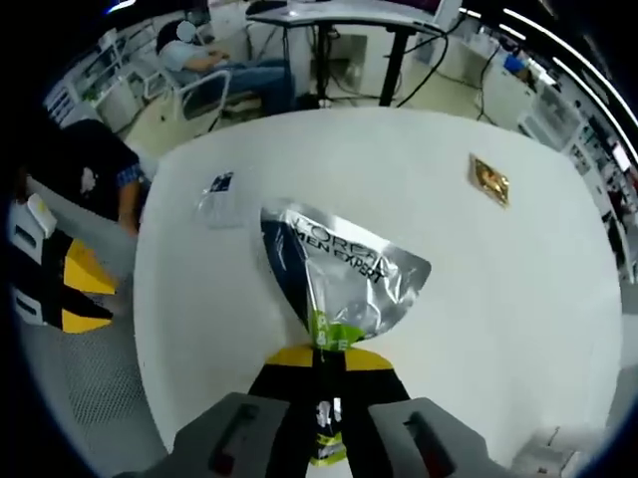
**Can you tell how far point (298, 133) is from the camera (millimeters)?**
Roughly 197 millimeters.

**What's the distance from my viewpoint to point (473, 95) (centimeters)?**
Roughly 184.1 centimeters from the viewpoint.

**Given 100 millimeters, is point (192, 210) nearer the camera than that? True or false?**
false

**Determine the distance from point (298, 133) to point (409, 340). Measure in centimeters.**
It's about 21.5 centimeters.

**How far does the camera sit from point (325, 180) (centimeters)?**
Estimated at 17.3 centimeters.

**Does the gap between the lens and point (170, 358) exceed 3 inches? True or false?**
true

